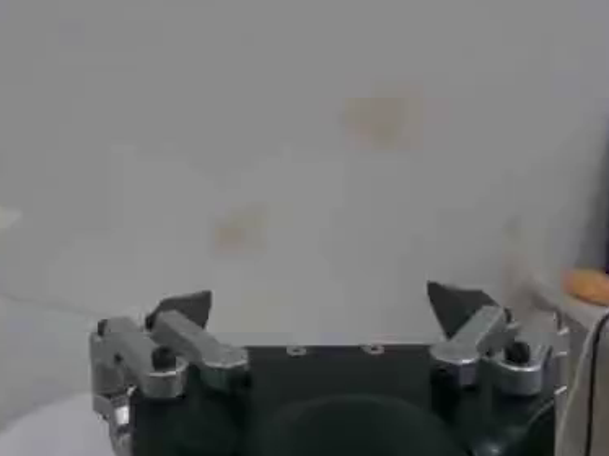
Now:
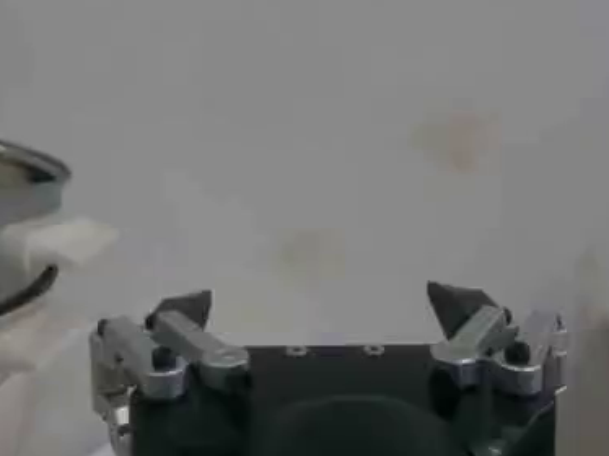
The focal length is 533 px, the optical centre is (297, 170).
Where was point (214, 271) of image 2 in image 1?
[150, 253]
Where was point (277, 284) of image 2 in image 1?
[212, 263]
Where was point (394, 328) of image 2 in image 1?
[327, 300]
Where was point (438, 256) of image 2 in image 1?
[367, 230]
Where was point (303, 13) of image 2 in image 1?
out of view
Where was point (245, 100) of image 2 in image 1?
[172, 85]
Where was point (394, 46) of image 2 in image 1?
[316, 27]
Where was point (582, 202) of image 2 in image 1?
[502, 173]
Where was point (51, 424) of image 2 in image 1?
out of view
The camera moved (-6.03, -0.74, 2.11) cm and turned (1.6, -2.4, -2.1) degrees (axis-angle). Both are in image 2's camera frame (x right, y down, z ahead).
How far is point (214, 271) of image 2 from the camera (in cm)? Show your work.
Same point in image 1: (150, 253)
Lens distortion: small
With the camera's turn undone = (150, 253) rotated by (-1.6, 2.4, 2.1) degrees = (170, 262)
Disparity in x = 170 − 214 = -44 px
Pixels from centre = 170 − 297 = -127 px
Depth = (focal length × move right − pixels from centre × move ahead) / disparity = (533 × (-6.03) − (-127) × 2.11) / (-44) = (-3213.99 − (-267.97)) / (-44) = -2946.02 / (-44) = 67.0 cm
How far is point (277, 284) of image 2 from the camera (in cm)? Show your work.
Same point in image 1: (212, 263)
Lens distortion: small
With the camera's turn undone = (212, 263) rotated by (-1.6, 2.4, 2.1) degrees = (231, 275)
Disparity in x = 231 − 277 = -46 px
Pixels from centre = 231 − 297 = -66 px
Depth = (focal length × move right − pixels from centre × move ahead) / disparity = (533 × (-6.03) − (-66) × 2.11) / (-46) = (-3213.99 − (-139.26)) / (-46) = -3074.73 / (-46) = 66.8 cm
